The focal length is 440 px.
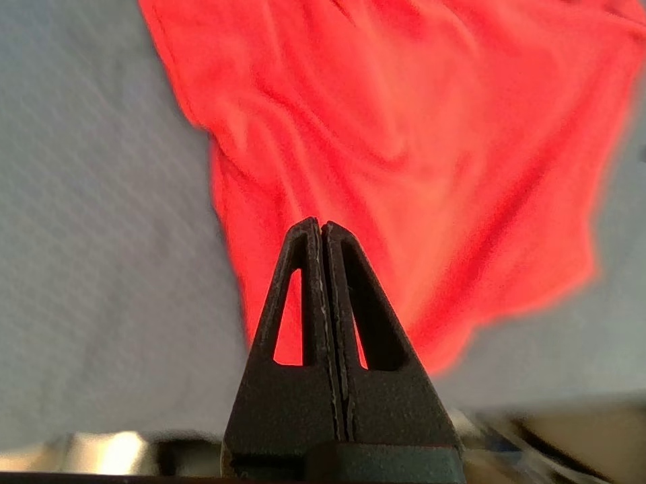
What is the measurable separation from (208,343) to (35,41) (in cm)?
18.1

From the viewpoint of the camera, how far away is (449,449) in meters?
0.067

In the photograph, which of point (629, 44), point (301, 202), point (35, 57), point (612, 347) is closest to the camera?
point (35, 57)

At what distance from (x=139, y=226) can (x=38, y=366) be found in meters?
0.091

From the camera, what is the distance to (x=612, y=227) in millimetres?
528

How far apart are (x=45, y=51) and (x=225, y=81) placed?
0.271ft

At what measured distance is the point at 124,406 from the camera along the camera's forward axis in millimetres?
256

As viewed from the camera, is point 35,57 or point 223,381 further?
point 223,381

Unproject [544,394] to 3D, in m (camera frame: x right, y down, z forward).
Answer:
(0.249, 0.174, 0.520)

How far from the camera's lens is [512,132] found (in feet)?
1.102

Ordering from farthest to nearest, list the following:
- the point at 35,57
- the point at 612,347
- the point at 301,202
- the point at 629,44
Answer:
the point at 612,347 → the point at 629,44 → the point at 301,202 → the point at 35,57

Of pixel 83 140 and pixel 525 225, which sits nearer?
pixel 83 140

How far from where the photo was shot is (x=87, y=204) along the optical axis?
206mm

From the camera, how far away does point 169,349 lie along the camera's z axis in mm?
253

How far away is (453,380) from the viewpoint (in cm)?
42.6

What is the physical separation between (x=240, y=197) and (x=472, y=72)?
17.7 centimetres

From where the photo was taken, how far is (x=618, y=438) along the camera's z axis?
1.242m

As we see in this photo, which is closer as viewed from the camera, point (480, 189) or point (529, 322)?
point (480, 189)

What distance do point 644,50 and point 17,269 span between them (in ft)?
1.500

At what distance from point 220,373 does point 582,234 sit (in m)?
0.327

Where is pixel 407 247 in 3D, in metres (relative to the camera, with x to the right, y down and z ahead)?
(0.056, 0.004, 0.303)

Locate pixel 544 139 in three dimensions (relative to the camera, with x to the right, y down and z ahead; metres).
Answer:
(0.165, -0.077, 0.348)

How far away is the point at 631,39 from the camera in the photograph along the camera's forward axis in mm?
358
